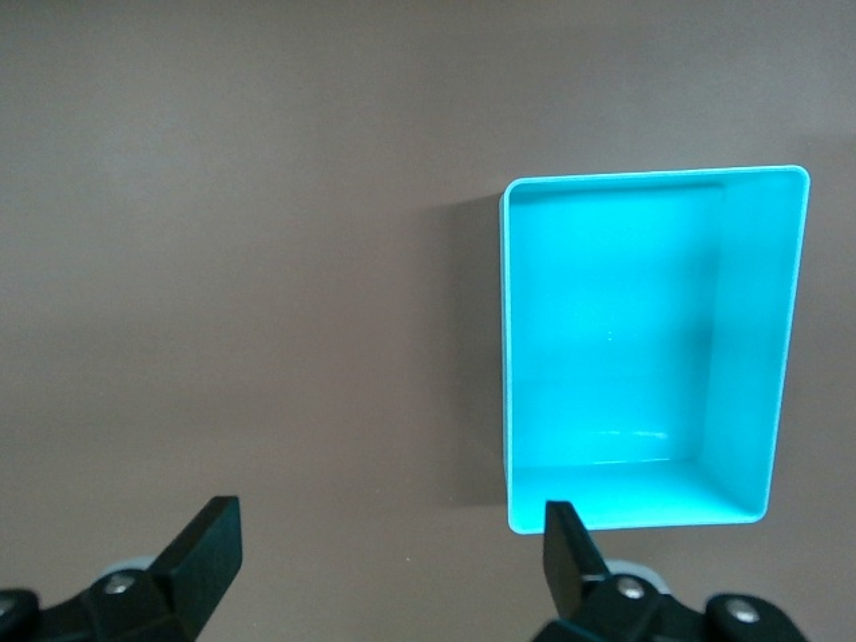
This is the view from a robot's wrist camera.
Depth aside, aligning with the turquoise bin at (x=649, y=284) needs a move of 236 millimeters to the right and 57 millimeters up.
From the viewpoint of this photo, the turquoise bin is 524 millimeters away.
